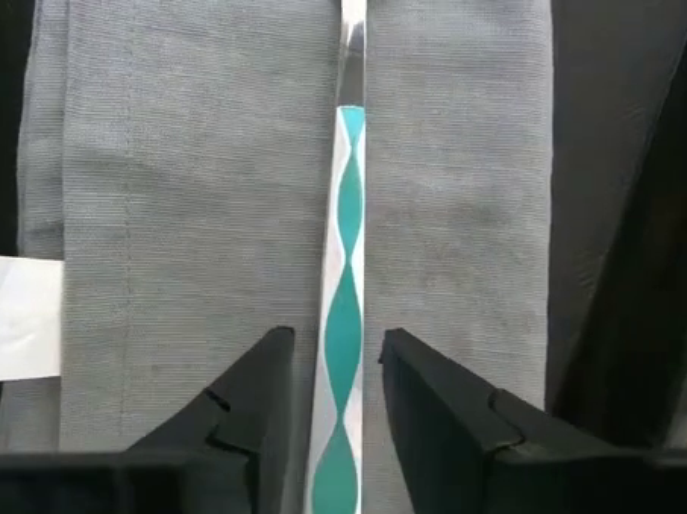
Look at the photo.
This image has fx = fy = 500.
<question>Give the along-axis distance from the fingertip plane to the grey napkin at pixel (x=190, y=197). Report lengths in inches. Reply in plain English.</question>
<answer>The forward offset of the grey napkin at pixel (x=190, y=197) from the gripper's fingertips along the gripper's pointing direction is 0.5 inches.</answer>
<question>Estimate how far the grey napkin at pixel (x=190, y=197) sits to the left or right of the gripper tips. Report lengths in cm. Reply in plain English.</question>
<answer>Compared with the fingertips, the grey napkin at pixel (x=190, y=197) sits off to the side by 3.5 centimeters left.</answer>
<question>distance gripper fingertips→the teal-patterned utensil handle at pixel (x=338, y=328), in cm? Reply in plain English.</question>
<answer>Measured at the fingertips, my distance to the teal-patterned utensil handle at pixel (x=338, y=328) is 0.7 centimeters.</answer>
